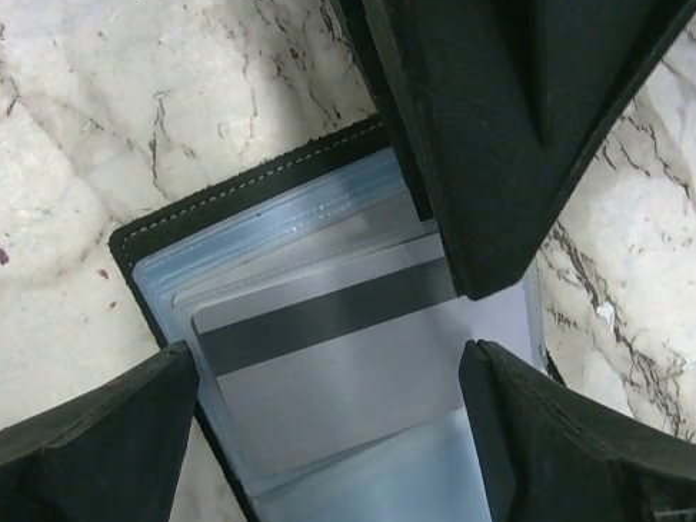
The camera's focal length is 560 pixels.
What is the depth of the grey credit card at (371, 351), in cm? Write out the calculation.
Real size: about 5.3 cm
Edges: (341, 263), (399, 431)
Size in pixels = sqrt((399 - 341)^2 + (431 - 263)^2) = 178 px
Depth = focal length * real size / size in pixels = 560 * 5.3 / 178 = 16.7 cm
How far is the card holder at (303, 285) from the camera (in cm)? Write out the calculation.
Real size: about 10.5 cm
Edges: (225, 470), (538, 314)
Size in pixels = sqrt((538 - 225)^2 + (470 - 314)^2) = 350 px
Depth = focal length * real size / size in pixels = 560 * 10.5 / 350 = 16.8 cm
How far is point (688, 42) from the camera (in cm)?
19.1
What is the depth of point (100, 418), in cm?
9.5
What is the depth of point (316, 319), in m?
0.16
